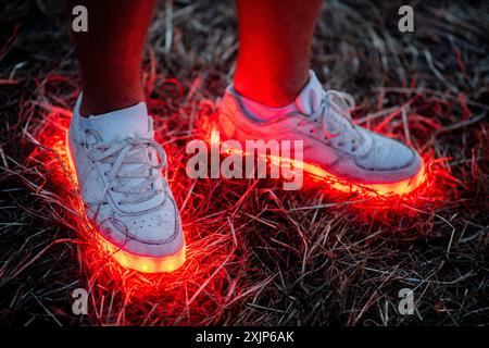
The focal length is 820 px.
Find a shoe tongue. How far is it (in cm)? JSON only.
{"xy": [121, 123], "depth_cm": 97.6}
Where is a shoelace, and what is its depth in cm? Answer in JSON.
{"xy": [129, 158], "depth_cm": 98.7}
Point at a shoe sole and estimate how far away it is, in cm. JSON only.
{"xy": [338, 179], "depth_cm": 111.3}
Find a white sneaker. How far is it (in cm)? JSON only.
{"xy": [327, 140], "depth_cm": 108.8}
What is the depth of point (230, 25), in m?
1.458
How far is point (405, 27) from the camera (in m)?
1.423
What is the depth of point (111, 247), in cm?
98.3
